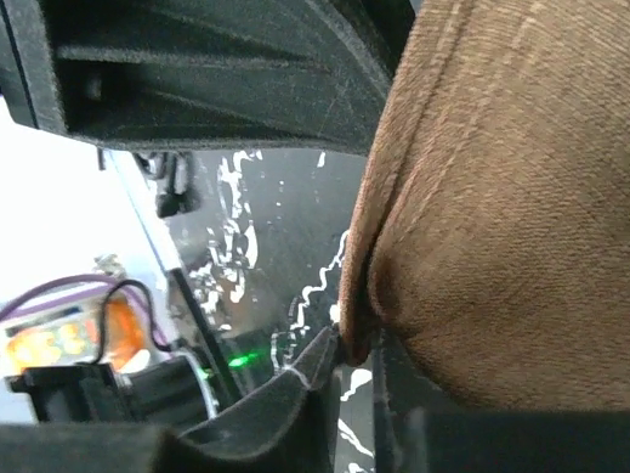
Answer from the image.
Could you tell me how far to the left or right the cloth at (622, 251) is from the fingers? From here, 5.5 cm right.
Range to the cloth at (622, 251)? I'd say 10.4 cm.
